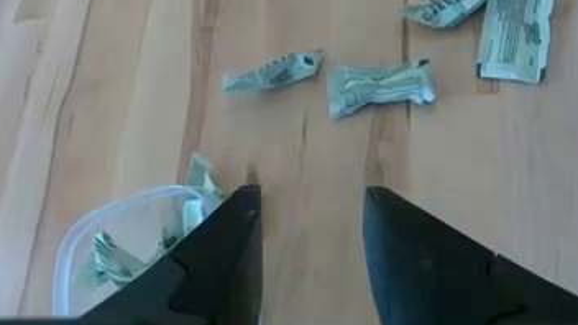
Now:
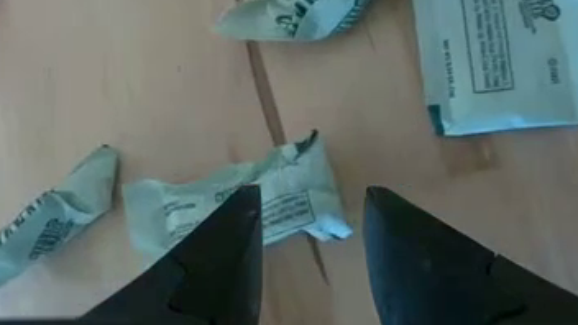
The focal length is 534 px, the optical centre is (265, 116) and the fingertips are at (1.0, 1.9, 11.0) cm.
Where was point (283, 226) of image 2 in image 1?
[403, 87]
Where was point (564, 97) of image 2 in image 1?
[532, 71]
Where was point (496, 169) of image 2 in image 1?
[497, 94]
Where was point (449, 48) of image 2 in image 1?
[492, 43]
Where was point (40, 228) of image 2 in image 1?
[277, 72]
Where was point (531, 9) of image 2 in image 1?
[530, 37]
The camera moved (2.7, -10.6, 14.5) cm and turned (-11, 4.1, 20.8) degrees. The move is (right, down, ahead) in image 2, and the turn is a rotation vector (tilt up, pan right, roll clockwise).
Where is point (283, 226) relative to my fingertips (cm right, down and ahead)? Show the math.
Match in image 1: (403, 87)
Lens distortion: small
Without the rotation = (403, 87) rotated by (11, -4.1, -20.8) degrees = (330, -57)
Disparity in y = -57 - 226 = -283 px
Pixels from centre = -57 - 116 = -173 px
Depth = (focal length * move down - pixels from centre * move ahead) / disparity = (534 * (-10.6) - (-173) * 14.5) / (-283) = (-5660.4 - (-2508.5)) / (-283) = -3151.9 / (-283) = 11.1 cm
Right of the camera = (x - centre x) * depth / focal length = (283 - 265) * 11.1 / 534 = 0.4 cm
Down from the camera = (y - centre y) * depth / focal length = (226 - 116) * 11.1 / 534 = 2.3 cm
Offset = (right, down, depth) - fingertips = (0.4, 2.3, 11.1) - (1.0, 1.9, 11.0) = (-0.6, 0.4, 0.1) cm
If I closed now, would that point be between the fingertips? yes
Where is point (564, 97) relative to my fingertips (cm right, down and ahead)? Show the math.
Match in image 1: (532, 71)
Lens distortion: small
Without the rotation = (532, 71) rotated by (11, -4.1, -20.8) degrees = (447, -119)
Disparity in y = -119 - 97 = -216 px
Pixels from centre = -119 - 116 = -235 px
Depth = (focal length * move down - pixels from centre * move ahead) / disparity = (534 * (-10.6) - (-235) * 14.5) / (-216) = (-5660.4 - (-3407.5)) / (-216) = -2252.9 / (-216) = 10.4 cm
Right of the camera = (x - centre x) * depth / focal length = (564 - 265) * 10.4 / 534 = 5.8 cm
Down from the camera = (y - centre y) * depth / focal length = (97 - 116) * 10.4 / 534 = -0.4 cm
Offset = (right, down, depth) - fingertips = (5.8, -0.4, 10.4) - (1.0, 1.9, 11.0) = (4.8, -2.3, -0.6) cm
If I closed now, would that point be between the fingertips? no
